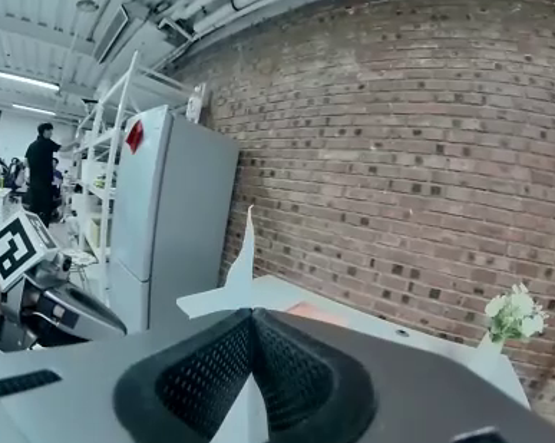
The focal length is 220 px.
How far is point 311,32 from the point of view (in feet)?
3.584

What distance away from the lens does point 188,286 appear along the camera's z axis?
1.186 metres

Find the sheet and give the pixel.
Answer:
(243, 271)

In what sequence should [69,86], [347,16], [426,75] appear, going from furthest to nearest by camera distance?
[69,86] > [347,16] > [426,75]

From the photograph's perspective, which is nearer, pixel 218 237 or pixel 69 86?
pixel 218 237

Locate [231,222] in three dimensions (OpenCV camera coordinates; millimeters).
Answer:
(-306, 11, 1424)

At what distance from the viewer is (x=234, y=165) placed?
1.302 m

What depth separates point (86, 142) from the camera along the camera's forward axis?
1961mm

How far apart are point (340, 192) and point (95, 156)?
234.9 centimetres

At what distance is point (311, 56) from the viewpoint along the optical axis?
110.1 cm

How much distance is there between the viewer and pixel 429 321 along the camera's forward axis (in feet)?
2.642

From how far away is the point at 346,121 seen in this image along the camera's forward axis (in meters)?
1.011

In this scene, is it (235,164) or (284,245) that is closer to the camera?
(284,245)

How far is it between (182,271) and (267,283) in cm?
47.5

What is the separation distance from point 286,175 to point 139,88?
1.315m

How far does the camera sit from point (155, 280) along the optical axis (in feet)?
3.260

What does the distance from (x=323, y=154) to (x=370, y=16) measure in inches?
34.86

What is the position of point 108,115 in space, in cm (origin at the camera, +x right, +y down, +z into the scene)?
(-188.6, -117.9, 183.1)
